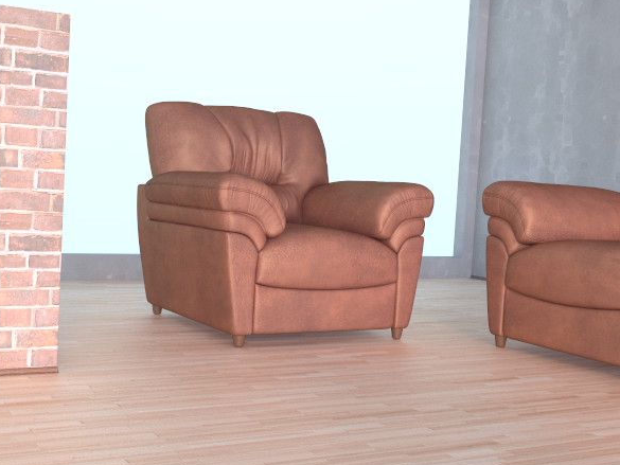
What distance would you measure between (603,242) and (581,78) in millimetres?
2567

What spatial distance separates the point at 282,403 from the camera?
8.47 ft

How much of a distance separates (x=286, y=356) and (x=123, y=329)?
28.7 inches

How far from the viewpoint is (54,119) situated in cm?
274

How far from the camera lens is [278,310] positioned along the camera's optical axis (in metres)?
3.41

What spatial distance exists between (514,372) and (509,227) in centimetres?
66

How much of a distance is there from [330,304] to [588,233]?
106cm

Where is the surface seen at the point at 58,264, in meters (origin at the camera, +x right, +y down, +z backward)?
(-0.74, 0.09, -2.78)

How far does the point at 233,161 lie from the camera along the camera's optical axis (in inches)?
157

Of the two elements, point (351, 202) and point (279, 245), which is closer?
point (279, 245)

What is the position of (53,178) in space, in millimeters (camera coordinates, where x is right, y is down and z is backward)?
(-751, -158, -2756)

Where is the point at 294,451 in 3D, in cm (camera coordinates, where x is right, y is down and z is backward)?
(-4, 50, -213)

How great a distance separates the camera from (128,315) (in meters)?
3.98

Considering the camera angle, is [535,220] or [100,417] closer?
[100,417]

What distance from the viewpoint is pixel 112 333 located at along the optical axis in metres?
3.53

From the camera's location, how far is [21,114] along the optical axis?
8.85ft

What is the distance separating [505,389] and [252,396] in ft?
2.68

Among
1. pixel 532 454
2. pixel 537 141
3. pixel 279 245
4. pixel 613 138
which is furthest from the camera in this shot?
pixel 537 141

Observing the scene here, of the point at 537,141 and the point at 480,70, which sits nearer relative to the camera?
the point at 537,141

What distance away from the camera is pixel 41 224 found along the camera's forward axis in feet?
9.02

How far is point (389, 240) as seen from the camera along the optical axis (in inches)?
144

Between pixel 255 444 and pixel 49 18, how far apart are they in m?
1.38

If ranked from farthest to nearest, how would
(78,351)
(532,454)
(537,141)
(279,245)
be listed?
(537,141) > (279,245) > (78,351) > (532,454)
